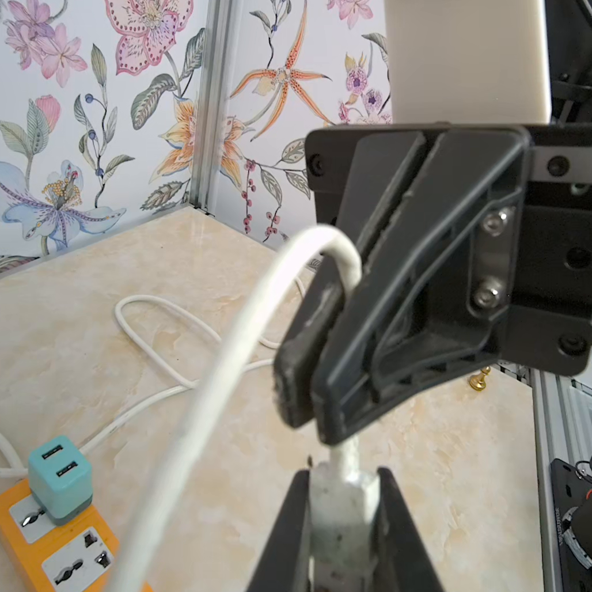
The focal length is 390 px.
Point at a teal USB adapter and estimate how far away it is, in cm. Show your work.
Position in the image: (60, 477)
Endpoints: (35, 449), (84, 509)
Size in pixels = √((84 - 35)² + (509 - 449)²) = 77 px
True size ≈ 5.6 cm
Distance = focal length × true size / size in pixels = 390 × 5.6 / 77 = 28.4 cm
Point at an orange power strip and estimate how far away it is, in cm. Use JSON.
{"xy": [65, 569], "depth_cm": 27.0}
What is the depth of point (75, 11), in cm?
47.8
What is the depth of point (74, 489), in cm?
27.9
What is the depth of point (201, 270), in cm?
62.8
